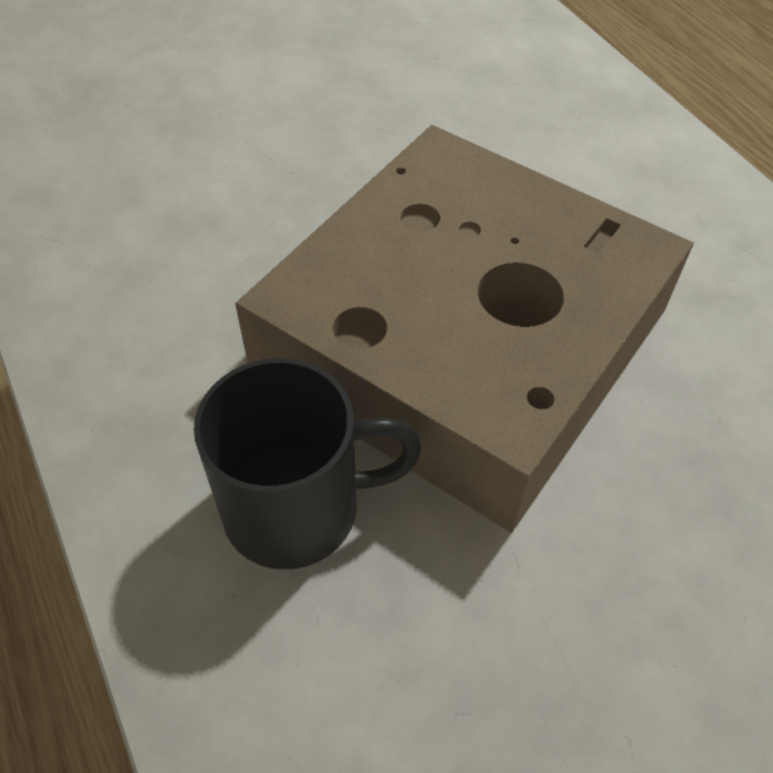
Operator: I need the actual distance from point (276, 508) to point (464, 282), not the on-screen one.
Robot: 7.4 in
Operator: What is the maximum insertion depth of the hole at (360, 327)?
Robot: 0.6 in
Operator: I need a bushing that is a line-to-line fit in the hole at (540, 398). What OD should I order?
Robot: 0.6 in
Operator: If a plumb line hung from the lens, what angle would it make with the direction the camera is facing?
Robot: 36°
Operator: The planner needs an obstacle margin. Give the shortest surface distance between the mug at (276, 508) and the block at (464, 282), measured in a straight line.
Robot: 0.3 in
